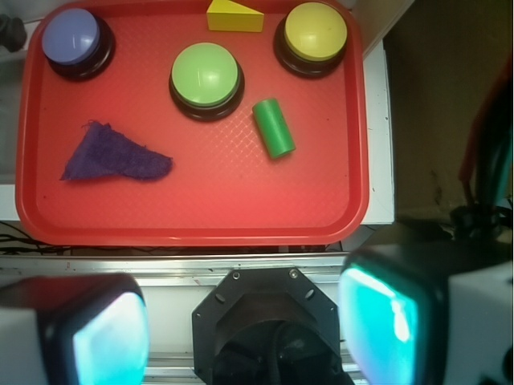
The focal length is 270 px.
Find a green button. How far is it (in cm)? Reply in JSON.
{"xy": [206, 78], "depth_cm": 27.5}
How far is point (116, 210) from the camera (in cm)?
29.5
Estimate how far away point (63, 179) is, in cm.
29.1
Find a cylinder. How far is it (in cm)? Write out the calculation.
Position in the image: (274, 127)
Opposite edges: (262, 101), (284, 155)
Apparent span = √((284 - 262)² + (155 - 101)²) = 58 px
Actual span ≈ 6.2 cm
Distance from the camera = focal length × actual span / apparent span = 270 × 6.2 / 58 = 28.9 cm
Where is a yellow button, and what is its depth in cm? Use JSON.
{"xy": [316, 36], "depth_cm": 28.0}
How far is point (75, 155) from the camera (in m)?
0.291
